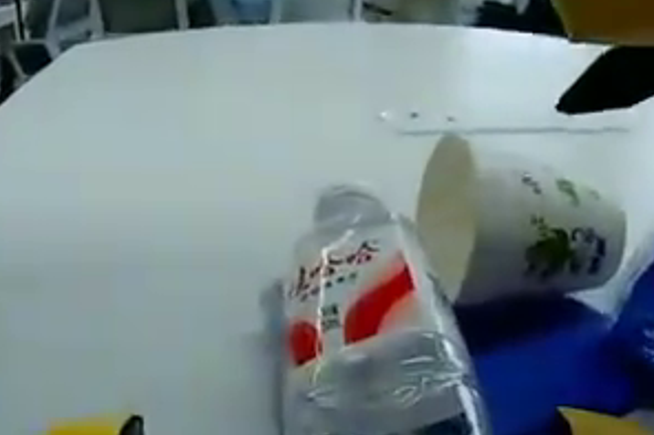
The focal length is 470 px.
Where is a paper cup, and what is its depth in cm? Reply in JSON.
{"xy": [509, 230], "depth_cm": 16.2}
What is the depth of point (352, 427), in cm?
11.0
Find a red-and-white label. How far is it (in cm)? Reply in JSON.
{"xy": [352, 296], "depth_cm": 13.3}
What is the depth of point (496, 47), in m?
0.776
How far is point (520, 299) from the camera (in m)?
0.179
